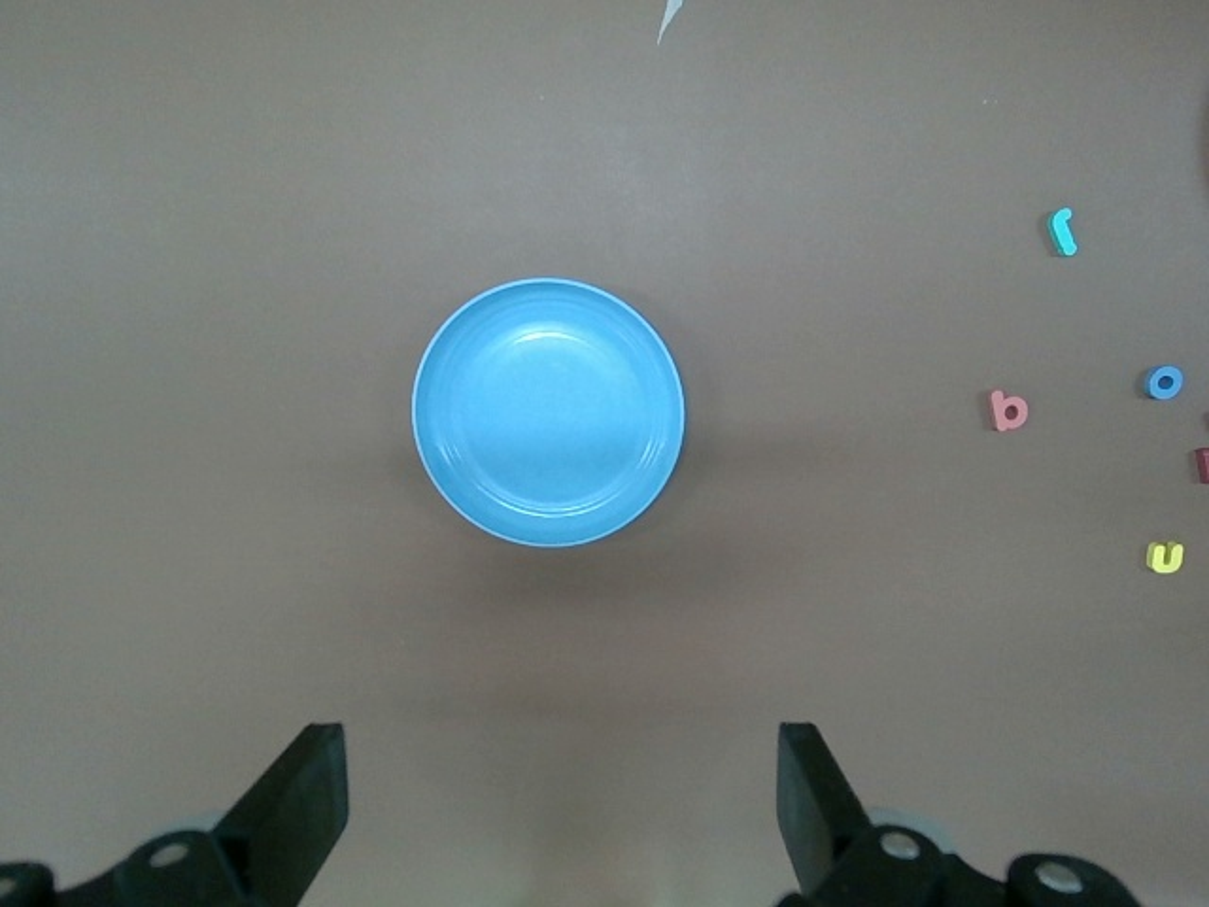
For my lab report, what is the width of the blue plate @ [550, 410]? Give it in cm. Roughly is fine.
20 centimetres
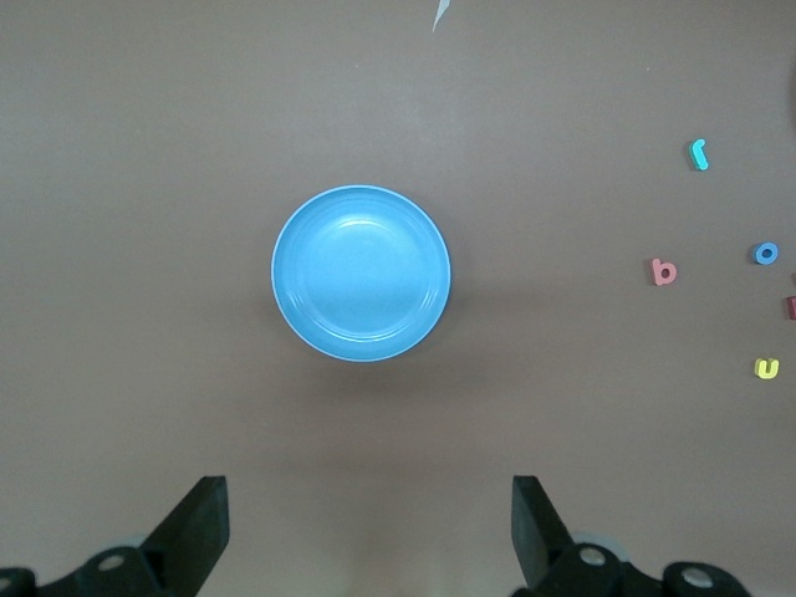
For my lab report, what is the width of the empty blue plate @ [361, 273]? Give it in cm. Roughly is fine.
20 centimetres
